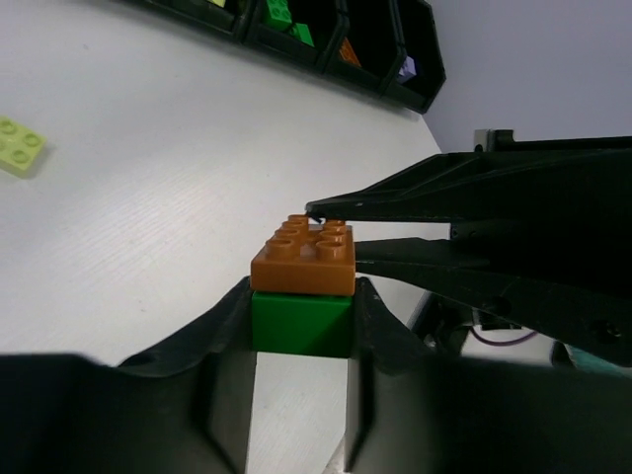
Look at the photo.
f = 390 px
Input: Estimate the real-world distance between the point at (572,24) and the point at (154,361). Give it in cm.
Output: About 73.6 centimeters.
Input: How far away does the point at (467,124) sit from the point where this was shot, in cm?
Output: It's 73.1 centimeters away.
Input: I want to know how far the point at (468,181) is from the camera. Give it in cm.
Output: Approximately 13.7 centimeters.
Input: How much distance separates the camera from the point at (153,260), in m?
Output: 0.344 meters, roughly.
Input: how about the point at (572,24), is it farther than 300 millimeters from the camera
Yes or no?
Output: Yes
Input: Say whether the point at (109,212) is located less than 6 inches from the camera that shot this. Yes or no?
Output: No
